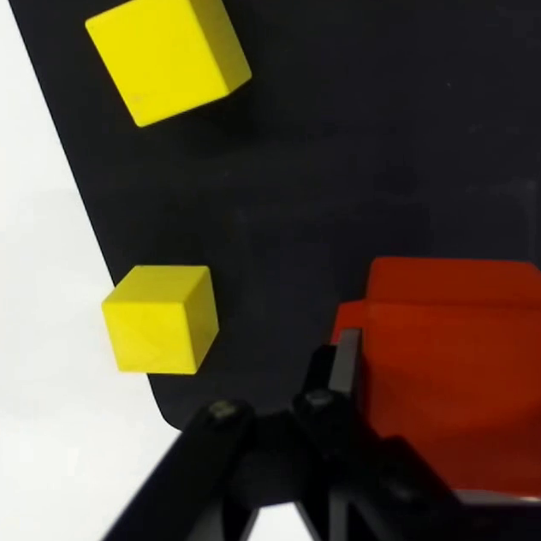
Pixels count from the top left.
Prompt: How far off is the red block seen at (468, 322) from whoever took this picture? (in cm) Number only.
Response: 15.1

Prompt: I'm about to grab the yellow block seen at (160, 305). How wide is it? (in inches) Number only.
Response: 2.6

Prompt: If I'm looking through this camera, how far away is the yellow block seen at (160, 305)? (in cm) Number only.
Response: 34.0

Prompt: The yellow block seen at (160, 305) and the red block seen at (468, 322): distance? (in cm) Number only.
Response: 23.0

